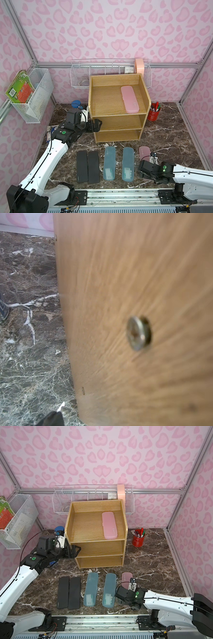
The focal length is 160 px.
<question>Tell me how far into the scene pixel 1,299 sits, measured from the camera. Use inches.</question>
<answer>12.9 in</answer>
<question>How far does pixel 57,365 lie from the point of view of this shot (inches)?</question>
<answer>13.2 in</answer>
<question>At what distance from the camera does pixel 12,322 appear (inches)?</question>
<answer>13.9 in</answer>
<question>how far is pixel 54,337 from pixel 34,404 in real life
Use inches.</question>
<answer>4.6 in</answer>
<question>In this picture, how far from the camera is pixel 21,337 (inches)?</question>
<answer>13.6 in</answer>
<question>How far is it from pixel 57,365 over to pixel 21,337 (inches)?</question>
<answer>3.2 in</answer>
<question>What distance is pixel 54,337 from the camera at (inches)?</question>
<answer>14.0 in</answer>
